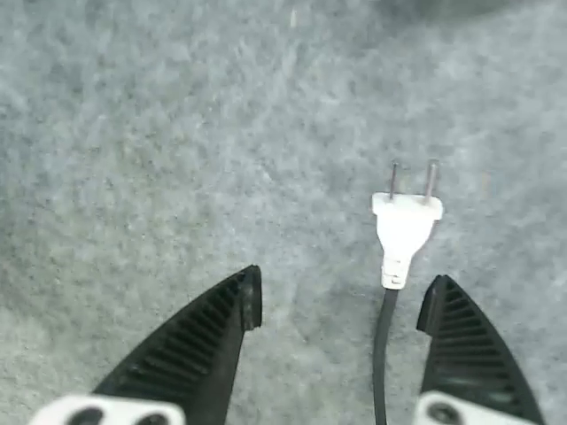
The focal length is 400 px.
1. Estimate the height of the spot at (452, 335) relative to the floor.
2.5 inches
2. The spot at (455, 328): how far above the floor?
2.4 inches
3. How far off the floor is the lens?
5.5 inches
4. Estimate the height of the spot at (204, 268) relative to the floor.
0.0 inches
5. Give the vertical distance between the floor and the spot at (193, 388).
3.4 inches
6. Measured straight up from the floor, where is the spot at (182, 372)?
3.3 inches
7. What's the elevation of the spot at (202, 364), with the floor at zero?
3.1 inches
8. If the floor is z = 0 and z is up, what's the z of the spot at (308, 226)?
0.0 inches
